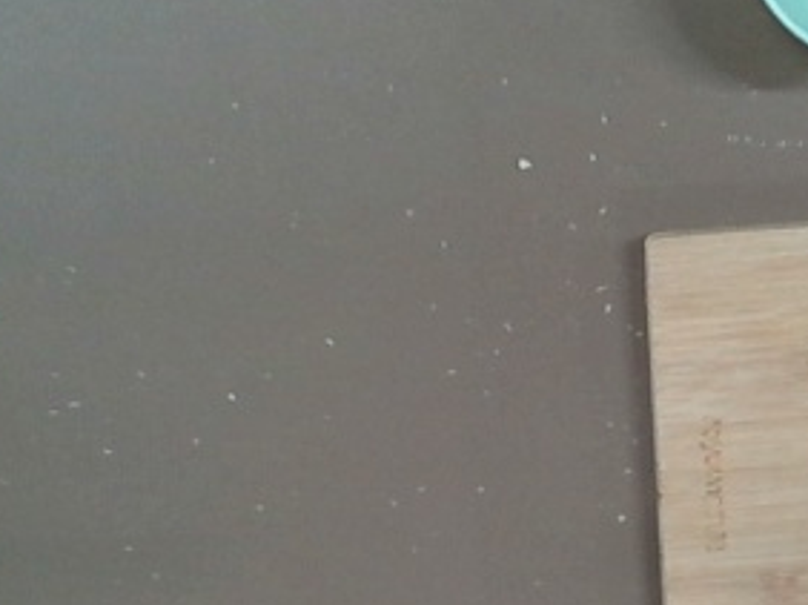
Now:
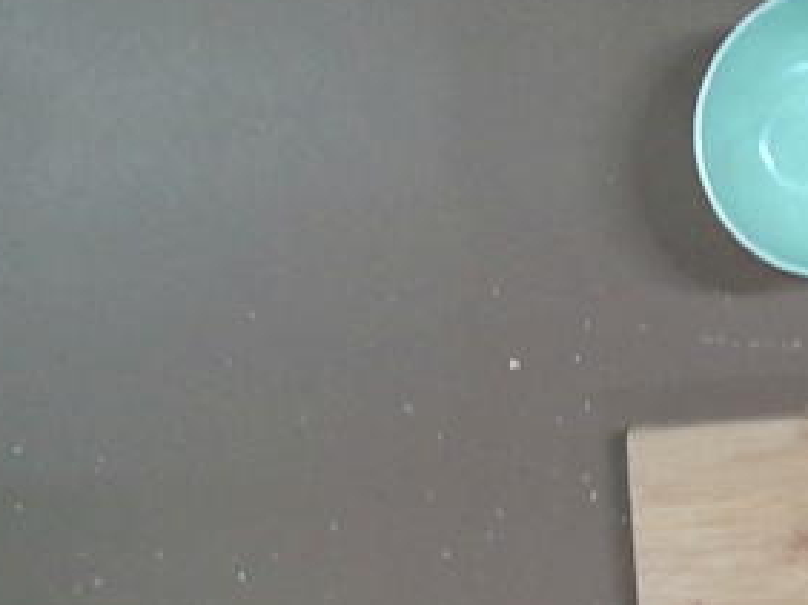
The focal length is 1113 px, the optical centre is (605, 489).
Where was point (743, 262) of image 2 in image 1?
[778, 49]
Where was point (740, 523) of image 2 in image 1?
[764, 336]
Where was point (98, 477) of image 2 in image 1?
[69, 289]
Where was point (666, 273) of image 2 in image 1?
[690, 63]
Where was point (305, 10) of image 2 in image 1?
out of view
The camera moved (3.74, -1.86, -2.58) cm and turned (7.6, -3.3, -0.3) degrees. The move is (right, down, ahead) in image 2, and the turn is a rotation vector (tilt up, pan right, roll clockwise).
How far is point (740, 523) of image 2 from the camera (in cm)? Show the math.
In image 1: (764, 336)
Lens distortion: small
Without the rotation = (764, 336) rotated by (-7.6, 3.3, 0.3) degrees = (829, 485)
Parallax in x = 829 - 740 = 89 px
Pixels from centre = 829 - 605 = 224 px
Depth = (focal length * move right - pixels from centre * move ahead) / parallax = (1113 * 3.74 - 224 * (-2.58)) / 89 = (4162.62 - (-577.92)) / 89 = 4740.54 / 89 = 53.3 cm
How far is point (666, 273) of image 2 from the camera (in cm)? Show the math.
In image 1: (690, 63)
Lens distortion: small
Without the rotation = (690, 63) rotated by (-7.6, 3.3, 0.3) degrees = (752, 224)
Parallax in x = 752 - 666 = 86 px
Pixels from centre = 752 - 605 = 147 px
Depth = (focal length * move right - pixels from centre * move ahead) / parallax = (1113 * 3.74 - 147 * (-2.58)) / 86 = (4162.62 - (-379.26)) / 86 = 4541.88 / 86 = 52.8 cm
